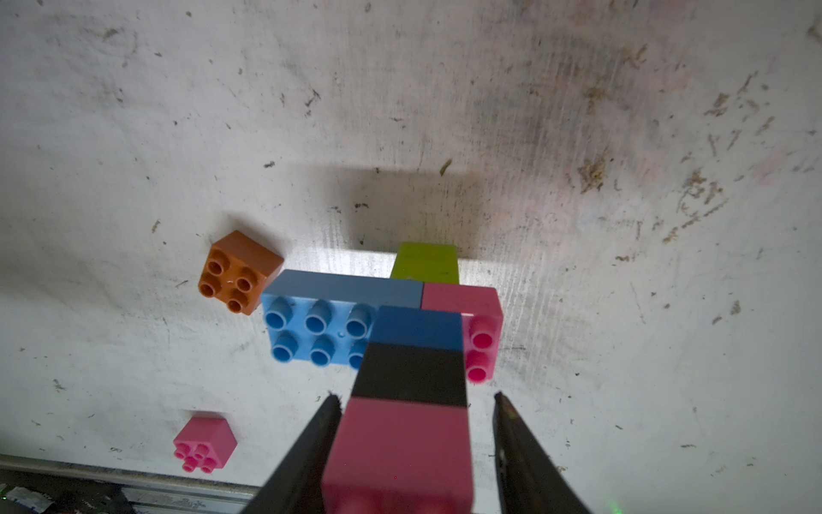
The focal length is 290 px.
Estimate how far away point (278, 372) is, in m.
0.21
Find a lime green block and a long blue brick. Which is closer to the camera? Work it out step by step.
Lime green block: at (426, 263), depth ≈ 14.7 cm
Long blue brick: at (318, 307), depth ≈ 11.4 cm
Comparison: 11.4 < 14.7
Answer: long blue brick
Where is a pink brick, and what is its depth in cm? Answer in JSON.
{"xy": [204, 441], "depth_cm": 21.7}
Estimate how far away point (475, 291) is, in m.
0.12
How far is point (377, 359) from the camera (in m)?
0.09
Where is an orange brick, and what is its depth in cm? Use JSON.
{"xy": [241, 270], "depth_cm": 15.5}
